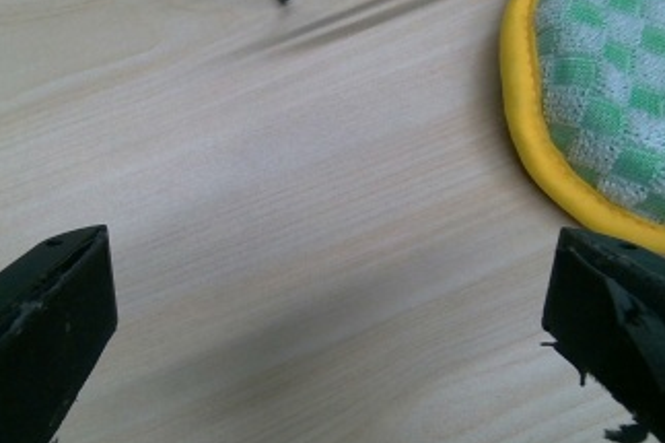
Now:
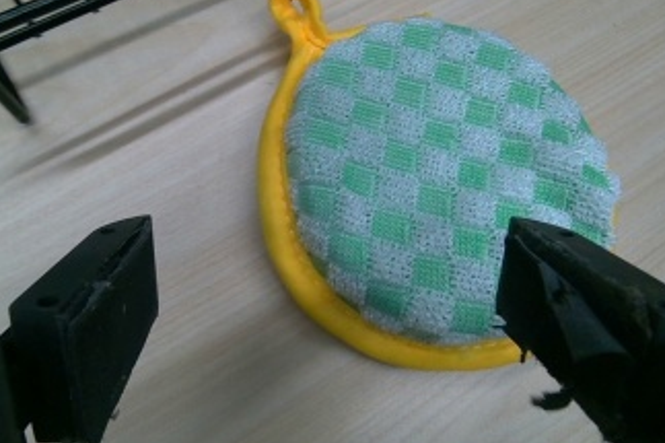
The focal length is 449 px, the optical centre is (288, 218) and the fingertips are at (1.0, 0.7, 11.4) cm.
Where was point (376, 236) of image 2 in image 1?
[633, 107]
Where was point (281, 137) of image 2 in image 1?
[527, 23]
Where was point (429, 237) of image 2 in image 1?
out of view
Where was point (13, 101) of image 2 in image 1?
out of view
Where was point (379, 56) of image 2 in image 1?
out of view
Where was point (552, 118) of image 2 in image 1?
out of view
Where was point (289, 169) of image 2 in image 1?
[541, 49]
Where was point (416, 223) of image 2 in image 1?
out of view
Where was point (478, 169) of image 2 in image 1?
out of view
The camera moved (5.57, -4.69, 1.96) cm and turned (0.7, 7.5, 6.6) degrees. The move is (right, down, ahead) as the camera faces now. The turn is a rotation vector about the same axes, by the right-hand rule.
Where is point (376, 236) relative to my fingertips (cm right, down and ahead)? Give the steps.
Same point in image 1: (633, 107)
Lens distortion: small
Corrected for the turn = (633, 107) rotated by (-0.7, -7.5, -6.6) degrees = (534, 89)
Parallax in x = 534 - 376 = 158 px
Pixels from centre = 534 - 288 = 246 px
Depth = (focal length * move right - pixels from centre * move ahead) / parallax = (449 * 5.57 - 246 * 1.96) / 158 = (2500.93 - 482.16) / 158 = 2018.77 / 158 = 12.8 cm
Right of the camera = (x - centre x) * depth / focal length = (376 - 288) * 12.8 / 449 = 2.5 cm
Down from the camera = (y - centre y) * depth / focal length = (236 - 218) * 12.8 / 449 = 0.5 cm
Offset = (right, down, depth) - fingertips = (2.5, 0.5, 12.8) - (1.0, 0.7, 11.4) = (1.5, -0.2, 1.4) cm
Between the fingers? maybe
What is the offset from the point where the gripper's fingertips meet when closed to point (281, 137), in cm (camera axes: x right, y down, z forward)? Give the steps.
Same point in image 1: (527, 23)
Lens distortion: small
Corrected for the turn = (527, 23) rotated by (-0.7, -7.5, -6.6) degrees = (434, 19)
Parallax in x = 434 - 281 = 153 px
Pixels from centre = 434 - 288 = 146 px
Depth = (focal length * move right - pixels from centre * move ahead) / parallax = (449 * 5.57 - 146 * 1.96) / 153 = (2500.93 - 286.16) / 153 = 2214.77 / 153 = 14.5 cm
Right of the camera = (x - centre x) * depth / focal length = (281 - 288) * 14.5 / 449 = -0.2 cm
Down from the camera = (y - centre y) * depth / focal length = (137 - 218) * 14.5 / 449 = -2.6 cm
Offset = (right, down, depth) - fingertips = (-0.2, -2.6, 14.5) - (1.0, 0.7, 11.4) = (-1.2, -3.3, 3.1) cm
Between the fingers? no
